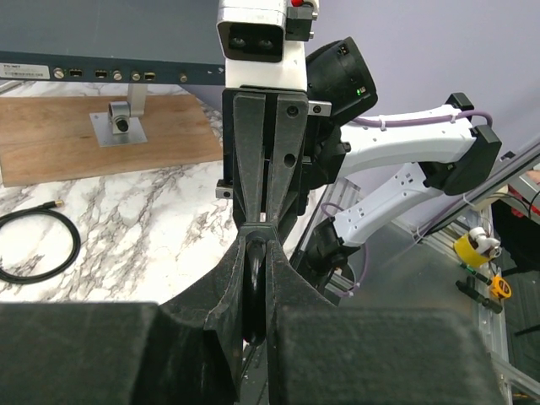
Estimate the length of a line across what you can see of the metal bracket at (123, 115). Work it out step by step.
Physical size: about 12.0 cm
Edge pixels: (90, 115), (142, 115)
Apparent size = 142 - 90 = 52 px
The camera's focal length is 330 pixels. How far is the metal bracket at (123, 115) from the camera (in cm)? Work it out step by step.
Depth = focal length * physical size / apparent size = 330 * 12.0 / 52 = 76.2 cm
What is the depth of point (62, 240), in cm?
57.6
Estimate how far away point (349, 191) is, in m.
0.934
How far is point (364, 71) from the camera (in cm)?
28.9
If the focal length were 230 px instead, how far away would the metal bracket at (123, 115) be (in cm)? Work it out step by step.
Depth = focal length * physical size / apparent size = 230 * 12.0 / 52 = 53.1 cm
